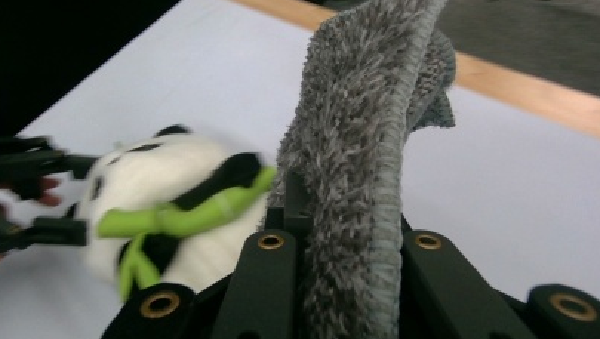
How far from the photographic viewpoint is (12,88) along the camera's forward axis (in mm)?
479

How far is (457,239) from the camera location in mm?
268

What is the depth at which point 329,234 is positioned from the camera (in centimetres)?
7.6

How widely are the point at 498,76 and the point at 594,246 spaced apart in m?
0.197

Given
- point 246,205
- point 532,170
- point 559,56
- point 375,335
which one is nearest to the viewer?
point 375,335

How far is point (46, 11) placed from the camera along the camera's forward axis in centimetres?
47.3

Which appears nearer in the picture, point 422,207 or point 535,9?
point 422,207

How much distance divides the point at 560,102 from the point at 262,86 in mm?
321

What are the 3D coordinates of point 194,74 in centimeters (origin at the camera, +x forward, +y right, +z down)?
(43.5, -14.2, -12.8)

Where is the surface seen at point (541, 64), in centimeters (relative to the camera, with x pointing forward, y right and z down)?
(118.9, 90.3, -39.3)

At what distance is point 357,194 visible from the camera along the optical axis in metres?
0.073

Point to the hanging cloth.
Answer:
(365, 133)

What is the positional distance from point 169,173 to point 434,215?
22.2 cm

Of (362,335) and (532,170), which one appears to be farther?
(532,170)

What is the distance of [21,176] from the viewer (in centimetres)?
26.5

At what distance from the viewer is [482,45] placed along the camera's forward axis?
1.287 meters

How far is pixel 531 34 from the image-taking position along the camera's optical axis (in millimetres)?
1264

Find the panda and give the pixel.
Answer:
[174, 194]

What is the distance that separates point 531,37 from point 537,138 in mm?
1283
